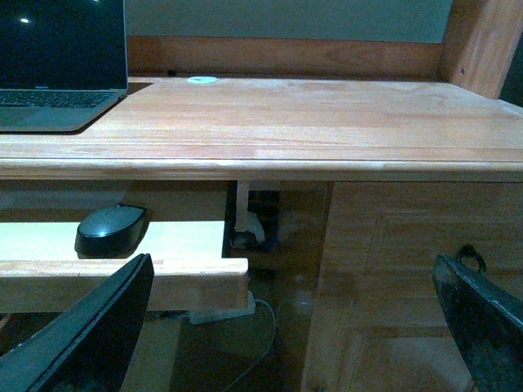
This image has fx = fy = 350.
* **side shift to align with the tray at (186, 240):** 8.4 cm left
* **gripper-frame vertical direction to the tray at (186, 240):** down
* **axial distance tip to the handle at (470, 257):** 26.7 cm
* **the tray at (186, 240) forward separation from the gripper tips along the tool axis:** 21.4 cm
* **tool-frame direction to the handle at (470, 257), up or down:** down
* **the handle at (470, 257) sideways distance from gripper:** 26.8 cm right
